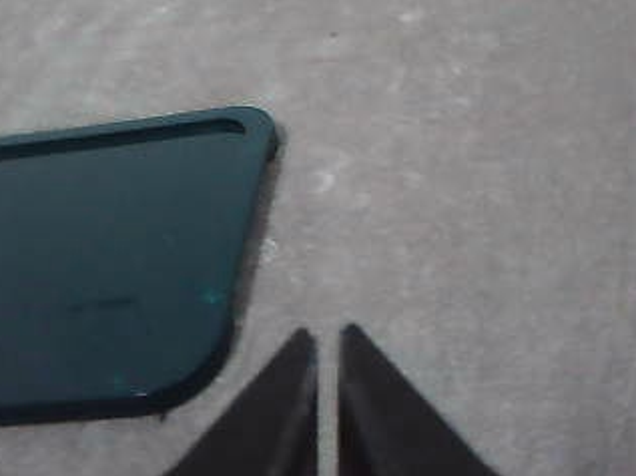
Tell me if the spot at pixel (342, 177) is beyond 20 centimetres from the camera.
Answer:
Yes
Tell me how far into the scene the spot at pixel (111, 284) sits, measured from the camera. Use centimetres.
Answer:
33.0 centimetres
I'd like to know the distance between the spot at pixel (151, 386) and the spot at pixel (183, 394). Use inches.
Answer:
0.4 inches
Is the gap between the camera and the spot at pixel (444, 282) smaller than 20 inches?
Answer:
Yes
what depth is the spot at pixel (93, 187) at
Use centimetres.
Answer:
38.4 centimetres
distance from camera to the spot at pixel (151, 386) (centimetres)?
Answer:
28.3 centimetres
